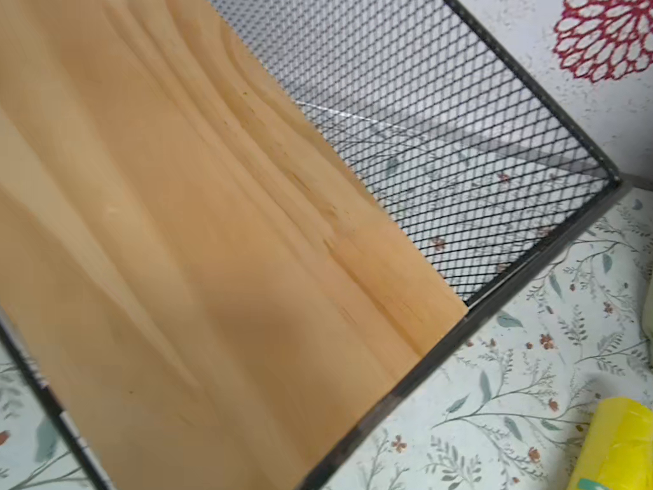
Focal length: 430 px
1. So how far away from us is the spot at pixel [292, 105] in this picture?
20.3 cm.
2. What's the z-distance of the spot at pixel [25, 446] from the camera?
25.8 cm.
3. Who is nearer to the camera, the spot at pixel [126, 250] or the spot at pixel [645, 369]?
The spot at pixel [126, 250].
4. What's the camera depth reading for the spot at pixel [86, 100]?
18.6 cm.
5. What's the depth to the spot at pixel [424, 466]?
31.0 cm.
